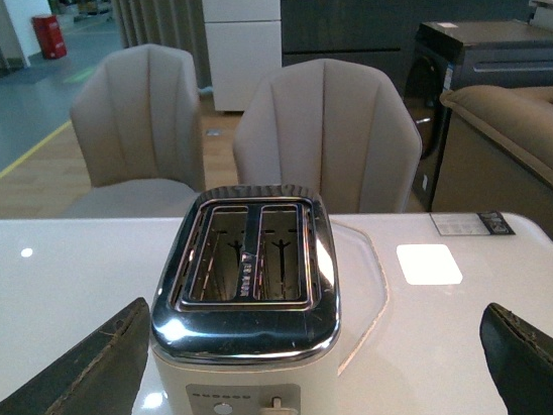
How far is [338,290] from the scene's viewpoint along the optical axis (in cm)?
33.2

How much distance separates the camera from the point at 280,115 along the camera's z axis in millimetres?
1113

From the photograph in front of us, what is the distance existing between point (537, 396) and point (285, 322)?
22.7 centimetres

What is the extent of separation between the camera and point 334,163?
1180mm

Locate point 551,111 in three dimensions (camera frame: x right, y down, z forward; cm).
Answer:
(92.0, -32.1, 133.3)

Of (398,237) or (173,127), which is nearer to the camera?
(398,237)

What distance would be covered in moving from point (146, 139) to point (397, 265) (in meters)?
1.140

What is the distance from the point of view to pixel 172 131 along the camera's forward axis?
4.749 feet

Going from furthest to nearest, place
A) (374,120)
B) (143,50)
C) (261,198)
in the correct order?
(143,50) → (374,120) → (261,198)

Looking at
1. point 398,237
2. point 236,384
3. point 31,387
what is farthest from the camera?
point 398,237

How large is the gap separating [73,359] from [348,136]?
43.91 inches

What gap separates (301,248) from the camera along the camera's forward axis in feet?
1.241

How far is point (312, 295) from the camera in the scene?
12.67 inches

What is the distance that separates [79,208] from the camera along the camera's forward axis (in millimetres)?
1372

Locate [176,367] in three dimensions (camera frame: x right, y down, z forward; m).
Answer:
(-0.071, 0.113, 0.280)

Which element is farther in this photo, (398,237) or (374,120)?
(374,120)

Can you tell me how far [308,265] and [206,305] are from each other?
97 millimetres

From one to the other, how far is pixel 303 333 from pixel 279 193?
0.664 feet

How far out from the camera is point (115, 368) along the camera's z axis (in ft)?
0.264

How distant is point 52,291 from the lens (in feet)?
2.026

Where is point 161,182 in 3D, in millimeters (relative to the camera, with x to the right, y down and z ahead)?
(-434, -95, 1534)

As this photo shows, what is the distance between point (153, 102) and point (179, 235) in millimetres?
1151
